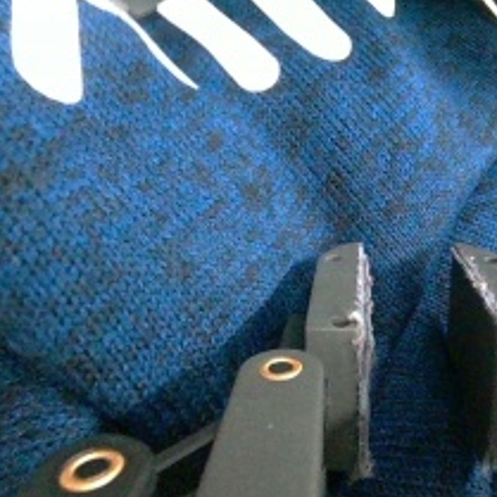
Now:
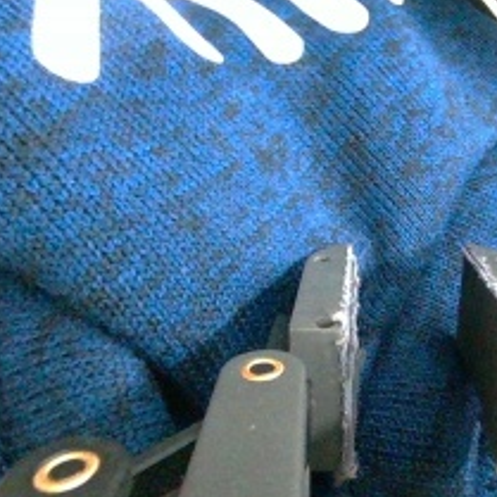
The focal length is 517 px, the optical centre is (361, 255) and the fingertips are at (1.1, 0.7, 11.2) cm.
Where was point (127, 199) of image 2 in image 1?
[116, 246]
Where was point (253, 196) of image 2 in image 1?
[239, 235]
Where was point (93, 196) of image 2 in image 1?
[81, 243]
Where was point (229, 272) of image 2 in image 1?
[220, 322]
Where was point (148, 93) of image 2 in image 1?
[132, 121]
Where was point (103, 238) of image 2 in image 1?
[90, 294]
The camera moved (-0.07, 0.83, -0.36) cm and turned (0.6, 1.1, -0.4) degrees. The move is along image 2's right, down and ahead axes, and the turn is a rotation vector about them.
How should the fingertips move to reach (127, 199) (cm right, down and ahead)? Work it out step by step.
Same point in image 1: (116, 246)
Lens distortion: small
With the camera's turn undone = (116, 246) rotated by (-0.6, -1.1, 0.4) degrees = (104, 250)
Shift in y = 250 - 199 = 51 px
Pixels from centre = 250 - 255 = -5 px
Depth = (focal length × move down - pixels from centre × move ahead) / shift = (517 × 0.83 - (-5) × (-0.36)) / 51 = (429.11 - 1.8) / 51 = 427.31 / 51 = 8.4 cm
Right of the camera = (x - centre x) × depth / focal length = (127 - 361) × 8.4 / 517 = -3.8 cm
Down from the camera = (y - centre y) × depth / focal length = (199 - 255) × 8.4 / 517 = -0.9 cm
Offset = (right, down, depth) - fingertips = (-3.8, -0.9, 8.4) - (1.1, 0.7, 11.2) = (-4.9, -1.6, -2.8) cm
If I closed now, would that point be between the fingertips? no
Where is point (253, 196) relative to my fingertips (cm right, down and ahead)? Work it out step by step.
Same point in image 1: (239, 235)
Lens distortion: small
With the camera's turn undone = (239, 235) rotated by (-0.6, -1.1, 0.4) degrees = (229, 239)
Shift in y = 239 - 196 = 43 px
Pixels from centre = 239 - 255 = -16 px
Depth = (focal length × move down - pixels from centre × move ahead) / shift = (517 × 0.83 - (-16) × (-0.36)) / 43 = (429.11 - 5.76) / 43 = 423.35 / 43 = 9.8 cm
Right of the camera = (x - centre x) × depth / focal length = (253 - 361) × 9.8 / 517 = -2.0 cm
Down from the camera = (y - centre y) × depth / focal length = (196 - 255) × 9.8 / 517 = -1.1 cm
Offset = (right, down, depth) - fingertips = (-2.0, -1.1, 9.8) - (1.1, 0.7, 11.2) = (-3.1, -1.8, -1.4) cm
If I closed now, would that point be between the fingertips? no
